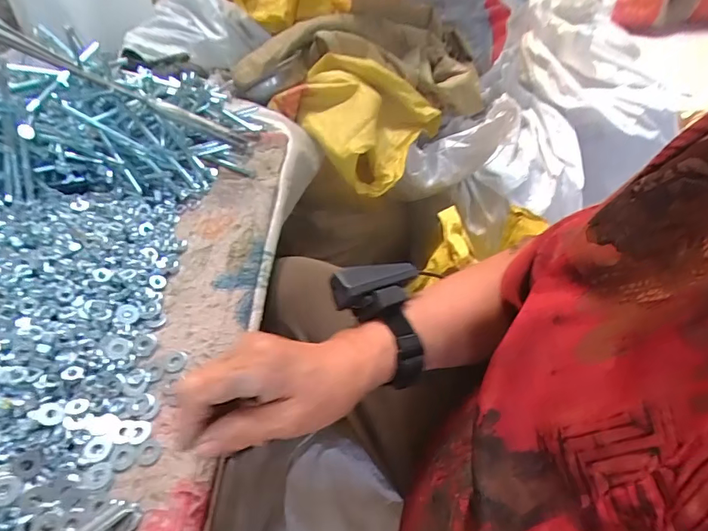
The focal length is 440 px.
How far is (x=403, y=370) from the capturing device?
1.088 feet

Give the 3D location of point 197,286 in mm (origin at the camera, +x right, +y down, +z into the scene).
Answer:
(-151, 20, 421)

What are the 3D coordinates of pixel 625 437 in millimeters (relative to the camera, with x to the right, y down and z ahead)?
(125, 79, 201)

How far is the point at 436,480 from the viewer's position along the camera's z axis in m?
0.325

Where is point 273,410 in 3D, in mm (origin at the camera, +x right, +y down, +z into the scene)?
(-50, 90, 269)

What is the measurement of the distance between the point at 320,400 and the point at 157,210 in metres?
0.312

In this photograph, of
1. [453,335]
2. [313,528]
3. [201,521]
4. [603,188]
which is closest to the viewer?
[201,521]

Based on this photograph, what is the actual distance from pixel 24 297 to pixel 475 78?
762 millimetres

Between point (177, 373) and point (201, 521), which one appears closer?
point (201, 521)

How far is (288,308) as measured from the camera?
1.457ft

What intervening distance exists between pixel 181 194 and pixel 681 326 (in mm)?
470

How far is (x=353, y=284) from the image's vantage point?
1.110 feet

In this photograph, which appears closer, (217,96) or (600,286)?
(600,286)

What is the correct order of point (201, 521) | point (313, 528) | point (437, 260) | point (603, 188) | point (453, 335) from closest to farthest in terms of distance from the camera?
point (201, 521) < point (453, 335) < point (313, 528) < point (437, 260) < point (603, 188)

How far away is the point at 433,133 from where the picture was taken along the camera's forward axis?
0.756 metres

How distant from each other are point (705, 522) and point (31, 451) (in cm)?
39.6

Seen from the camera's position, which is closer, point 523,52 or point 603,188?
point 603,188

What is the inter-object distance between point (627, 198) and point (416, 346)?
17.0 cm

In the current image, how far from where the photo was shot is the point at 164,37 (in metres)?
0.807

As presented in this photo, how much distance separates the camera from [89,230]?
1.359ft

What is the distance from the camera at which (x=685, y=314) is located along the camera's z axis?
0.198 meters

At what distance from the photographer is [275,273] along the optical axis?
0.468 m

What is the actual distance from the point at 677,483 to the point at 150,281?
1.353 feet
